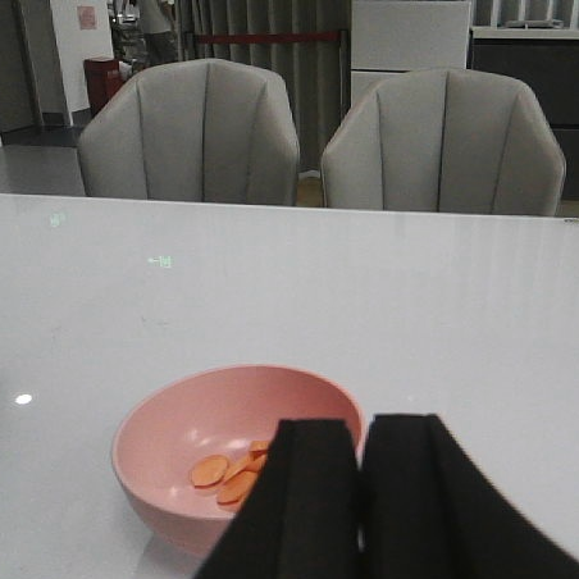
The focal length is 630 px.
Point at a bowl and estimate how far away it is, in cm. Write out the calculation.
Position in the image: (210, 413)
Opposite edges: (132, 506), (318, 375)
Span in the image = √((318 − 132)² + (506 − 375)²) = 228 px
Real span ≈ 13.2 cm
Distance = focal length × real span ÷ span in the image = 630 × 13.2 ÷ 228 = 36.5 cm
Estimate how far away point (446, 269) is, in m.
0.695
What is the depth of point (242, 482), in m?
0.368
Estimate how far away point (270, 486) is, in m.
0.093
